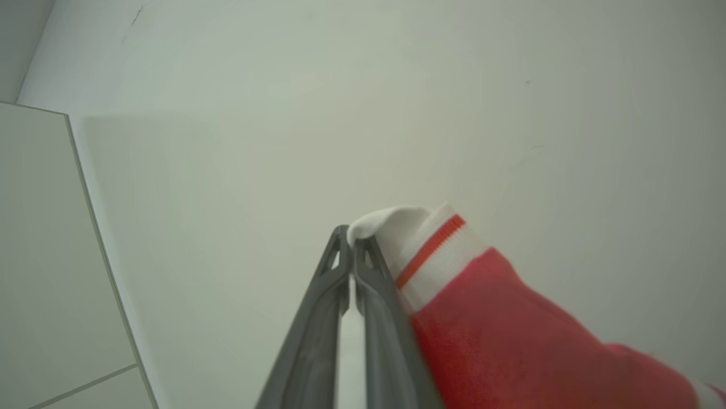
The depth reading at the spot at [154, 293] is 22.3 inches.
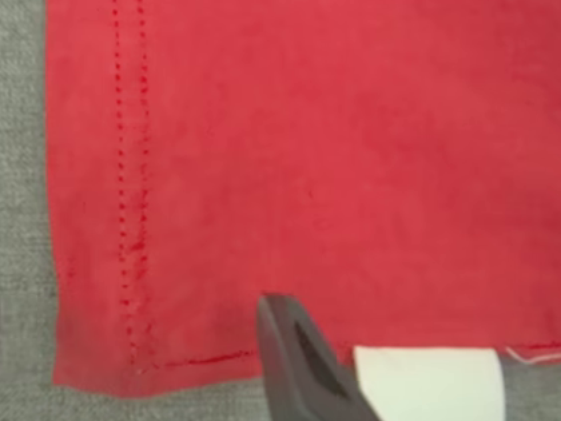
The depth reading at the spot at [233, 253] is 4.7 inches.
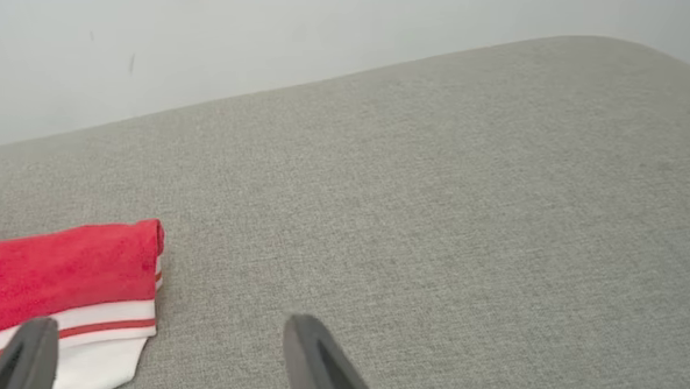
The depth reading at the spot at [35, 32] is 21.3 inches.
